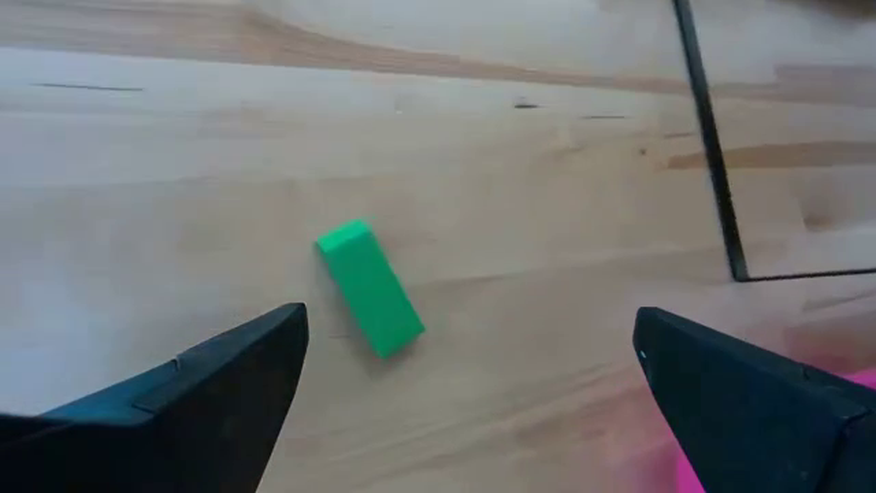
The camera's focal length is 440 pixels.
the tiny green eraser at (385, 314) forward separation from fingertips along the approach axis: 4.8 centimetres
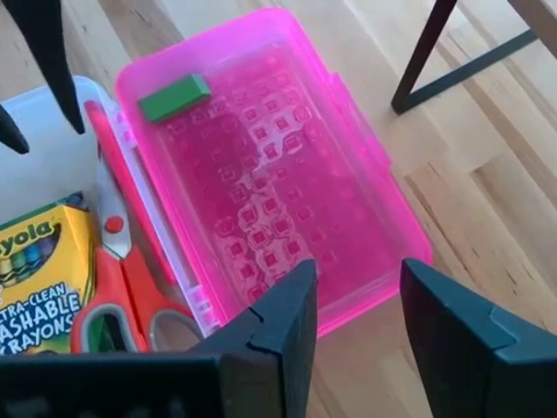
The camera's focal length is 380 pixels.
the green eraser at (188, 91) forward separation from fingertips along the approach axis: 19.2 centimetres
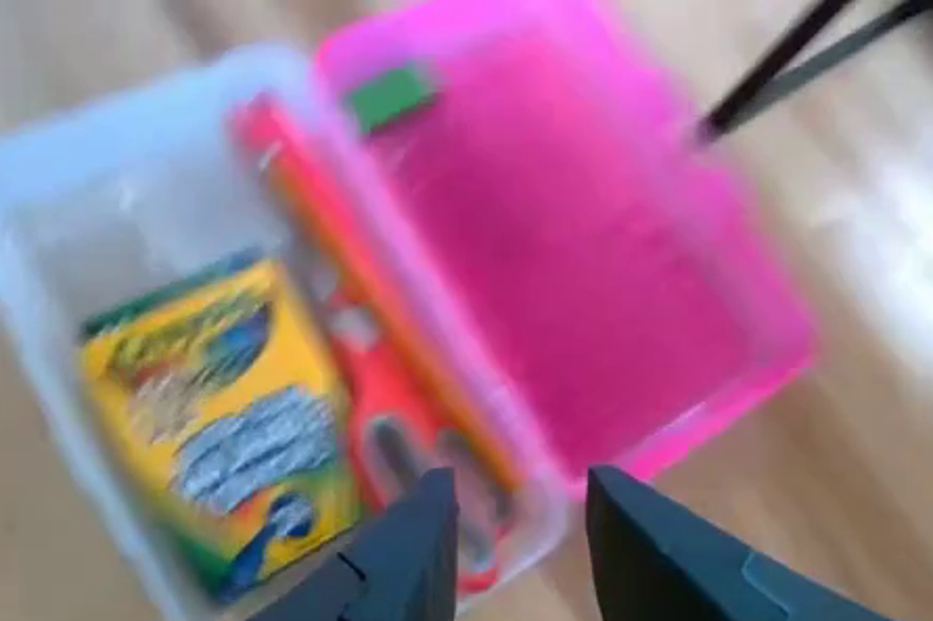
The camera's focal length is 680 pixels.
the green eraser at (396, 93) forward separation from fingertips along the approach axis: 22.8 centimetres
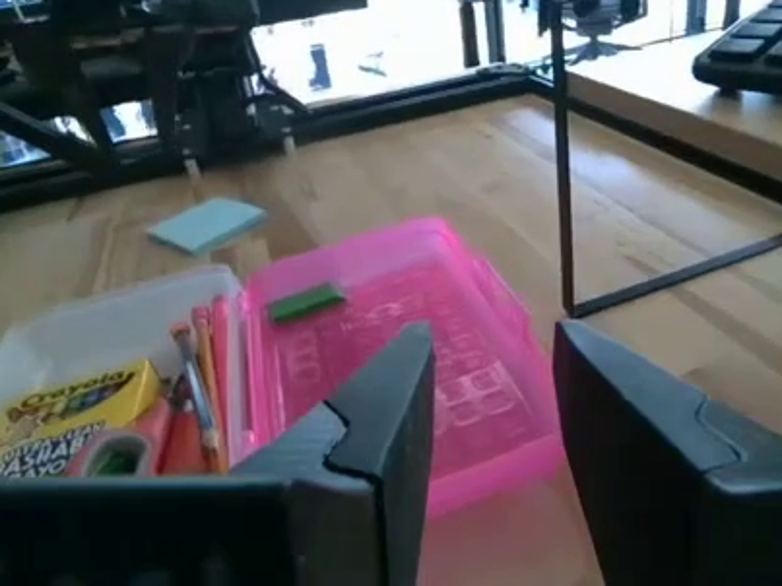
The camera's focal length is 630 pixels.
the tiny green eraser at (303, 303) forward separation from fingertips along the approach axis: 26.5 centimetres
